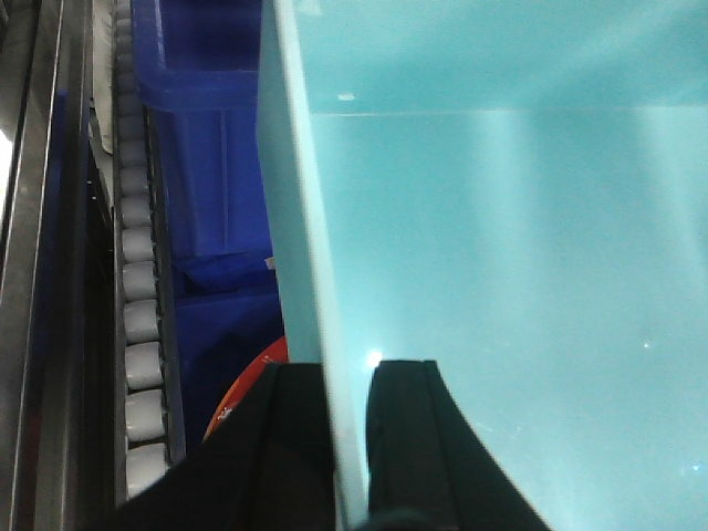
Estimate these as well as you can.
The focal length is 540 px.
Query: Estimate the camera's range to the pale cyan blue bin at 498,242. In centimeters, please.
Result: About 22.8 centimeters from the camera.
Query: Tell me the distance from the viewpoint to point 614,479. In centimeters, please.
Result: Close to 21.0 centimeters.
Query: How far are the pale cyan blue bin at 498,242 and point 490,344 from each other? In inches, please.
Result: Close to 1.7 inches.
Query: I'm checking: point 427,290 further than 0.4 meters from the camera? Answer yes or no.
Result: no
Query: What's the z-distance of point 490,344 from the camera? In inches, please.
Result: The camera is 8.5 inches from point 490,344.
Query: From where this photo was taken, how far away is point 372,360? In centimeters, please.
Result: The depth is 20.7 centimeters.
